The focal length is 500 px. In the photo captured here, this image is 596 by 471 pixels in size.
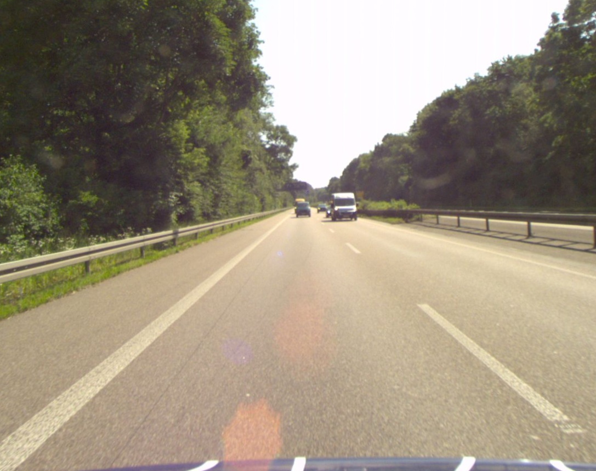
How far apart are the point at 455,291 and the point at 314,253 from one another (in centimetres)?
813

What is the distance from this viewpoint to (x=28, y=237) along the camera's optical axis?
12232 mm

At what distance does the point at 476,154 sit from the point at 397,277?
61.8 meters

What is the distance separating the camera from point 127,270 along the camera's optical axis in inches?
523

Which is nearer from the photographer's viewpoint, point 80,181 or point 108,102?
point 80,181

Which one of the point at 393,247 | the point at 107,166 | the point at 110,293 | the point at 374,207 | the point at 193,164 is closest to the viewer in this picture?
the point at 110,293

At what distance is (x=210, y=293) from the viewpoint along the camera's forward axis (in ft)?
32.2

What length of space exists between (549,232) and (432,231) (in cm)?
755

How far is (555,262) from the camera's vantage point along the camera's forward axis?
40.4ft

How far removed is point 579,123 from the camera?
1593 inches

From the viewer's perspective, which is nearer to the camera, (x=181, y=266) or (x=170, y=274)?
(x=170, y=274)

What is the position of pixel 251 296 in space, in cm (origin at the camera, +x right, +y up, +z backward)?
(-85, -111, -928)

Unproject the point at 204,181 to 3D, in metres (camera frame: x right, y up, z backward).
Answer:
(-6.13, 3.61, -32.55)

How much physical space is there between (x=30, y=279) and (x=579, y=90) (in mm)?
42907

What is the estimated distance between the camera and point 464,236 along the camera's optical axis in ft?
68.8

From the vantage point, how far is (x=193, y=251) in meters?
18.7

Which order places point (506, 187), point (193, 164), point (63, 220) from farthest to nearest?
point (506, 187) > point (193, 164) > point (63, 220)

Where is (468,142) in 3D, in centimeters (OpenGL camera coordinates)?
(2563, 1399, -7434)

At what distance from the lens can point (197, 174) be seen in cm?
3082

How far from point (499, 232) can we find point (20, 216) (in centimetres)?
1747

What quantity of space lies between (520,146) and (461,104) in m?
17.6

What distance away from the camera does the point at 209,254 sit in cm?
1747

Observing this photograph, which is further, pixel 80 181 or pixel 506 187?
pixel 506 187
